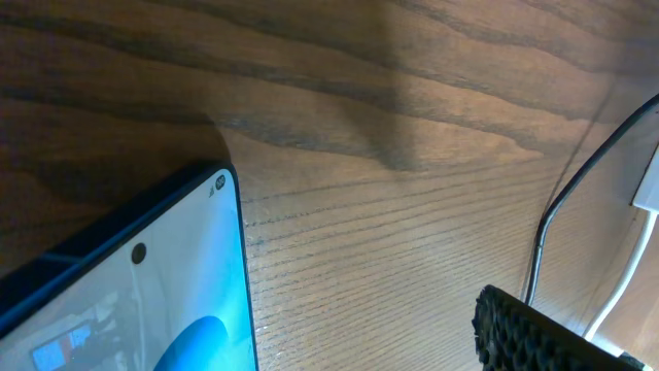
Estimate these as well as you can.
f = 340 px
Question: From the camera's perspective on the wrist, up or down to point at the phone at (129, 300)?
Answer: up

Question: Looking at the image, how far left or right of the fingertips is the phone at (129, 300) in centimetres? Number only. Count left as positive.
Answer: +3.8

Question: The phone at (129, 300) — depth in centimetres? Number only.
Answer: 6.5

